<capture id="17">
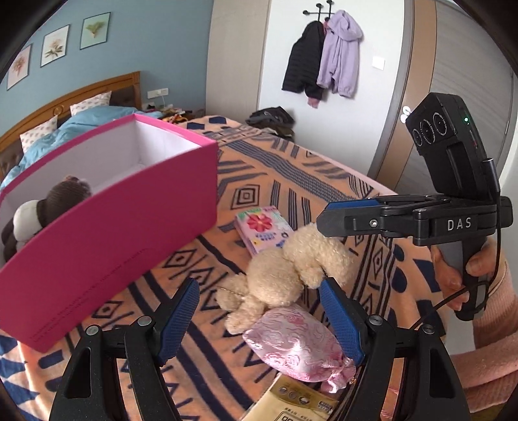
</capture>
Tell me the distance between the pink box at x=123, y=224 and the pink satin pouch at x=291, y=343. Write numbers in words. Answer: One hundred fifty-two millimetres
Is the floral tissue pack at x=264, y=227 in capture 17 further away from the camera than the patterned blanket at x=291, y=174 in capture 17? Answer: No
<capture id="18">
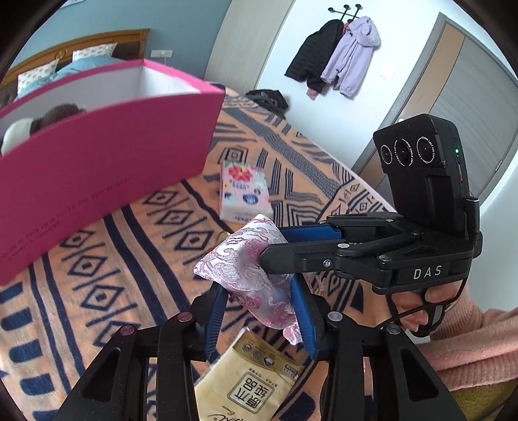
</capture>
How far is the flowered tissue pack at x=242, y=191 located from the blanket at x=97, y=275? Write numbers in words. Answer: One hundred sixty millimetres
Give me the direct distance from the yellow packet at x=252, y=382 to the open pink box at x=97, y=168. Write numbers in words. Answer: One hundred eighty-eight millimetres
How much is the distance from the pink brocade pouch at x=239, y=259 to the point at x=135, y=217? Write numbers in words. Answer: One hundred twenty-eight millimetres
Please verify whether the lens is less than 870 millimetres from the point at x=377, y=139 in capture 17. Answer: No
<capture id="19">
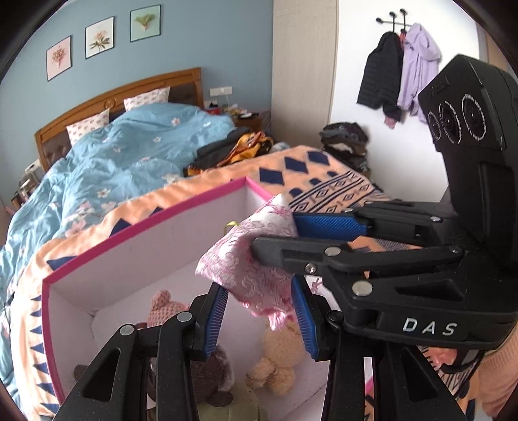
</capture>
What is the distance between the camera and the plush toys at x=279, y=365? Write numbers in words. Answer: One hundred sixty-two millimetres
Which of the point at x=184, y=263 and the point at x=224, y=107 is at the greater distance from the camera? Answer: The point at x=224, y=107
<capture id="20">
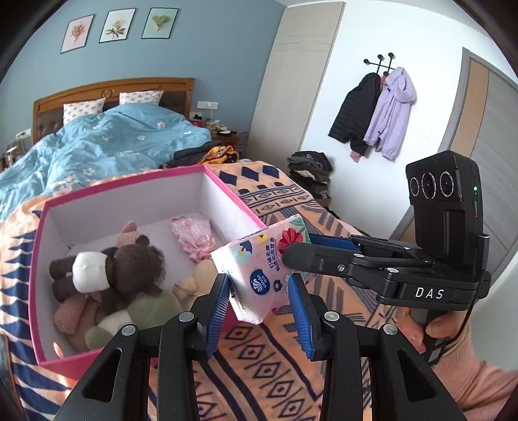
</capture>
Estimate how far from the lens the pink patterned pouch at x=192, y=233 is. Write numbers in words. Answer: Three hundred eleven millimetres
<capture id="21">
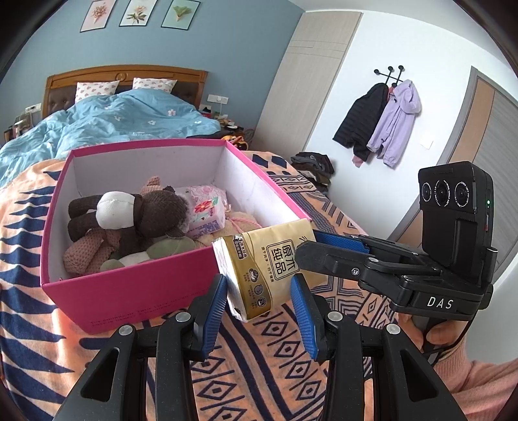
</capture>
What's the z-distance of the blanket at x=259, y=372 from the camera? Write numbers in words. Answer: One hundred eighty-two millimetres
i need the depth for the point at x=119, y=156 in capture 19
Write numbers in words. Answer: Eight hundred millimetres
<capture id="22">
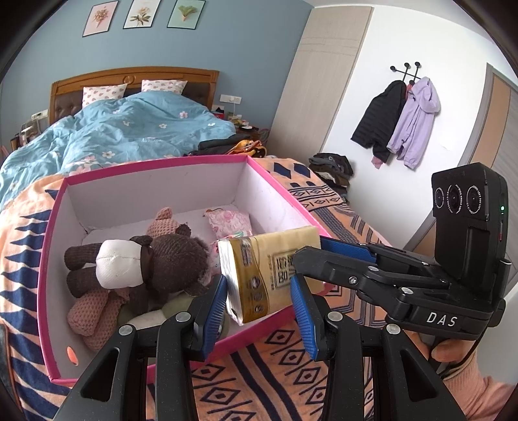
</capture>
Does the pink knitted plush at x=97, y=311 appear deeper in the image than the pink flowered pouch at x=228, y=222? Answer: No
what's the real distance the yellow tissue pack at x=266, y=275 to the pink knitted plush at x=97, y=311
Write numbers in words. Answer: One hundred sixty-three millimetres
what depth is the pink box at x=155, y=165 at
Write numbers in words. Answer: Two hundred thirty-seven millimetres
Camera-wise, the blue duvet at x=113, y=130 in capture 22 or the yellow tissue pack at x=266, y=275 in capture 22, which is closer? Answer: The yellow tissue pack
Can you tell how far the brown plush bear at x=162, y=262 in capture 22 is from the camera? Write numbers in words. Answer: One hundred fifty-five millimetres
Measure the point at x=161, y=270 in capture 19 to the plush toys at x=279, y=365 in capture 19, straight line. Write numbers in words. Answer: One hundred eighty-five millimetres
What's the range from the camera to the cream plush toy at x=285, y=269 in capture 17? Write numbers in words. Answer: One hundred forty-three millimetres
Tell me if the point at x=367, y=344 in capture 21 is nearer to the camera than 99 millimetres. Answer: Yes
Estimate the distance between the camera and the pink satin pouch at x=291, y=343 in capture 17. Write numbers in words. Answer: One hundred twelve millimetres
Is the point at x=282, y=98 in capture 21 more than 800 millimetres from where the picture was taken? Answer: Yes
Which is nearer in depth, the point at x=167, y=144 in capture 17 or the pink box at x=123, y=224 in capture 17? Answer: The pink box at x=123, y=224 in capture 17
